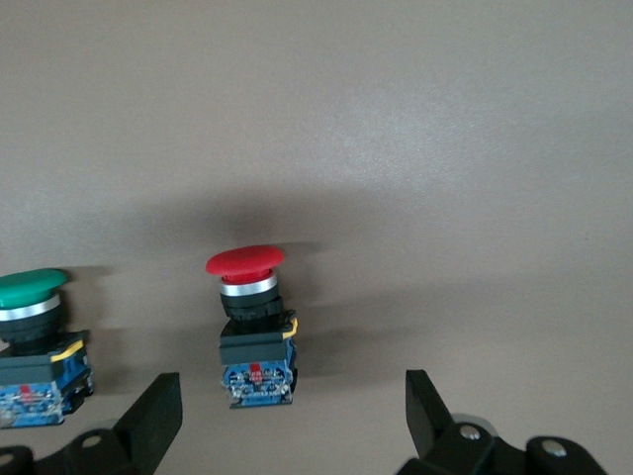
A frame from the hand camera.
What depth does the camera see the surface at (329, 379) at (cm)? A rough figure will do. 22 centimetres.
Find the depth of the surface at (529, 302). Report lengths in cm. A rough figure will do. 21 centimetres.
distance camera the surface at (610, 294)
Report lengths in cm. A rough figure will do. 21 centimetres.
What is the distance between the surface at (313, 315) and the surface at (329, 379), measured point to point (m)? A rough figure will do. 0.04 metres.
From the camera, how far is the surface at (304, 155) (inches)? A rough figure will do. 8 inches.
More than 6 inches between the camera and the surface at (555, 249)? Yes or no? Yes.
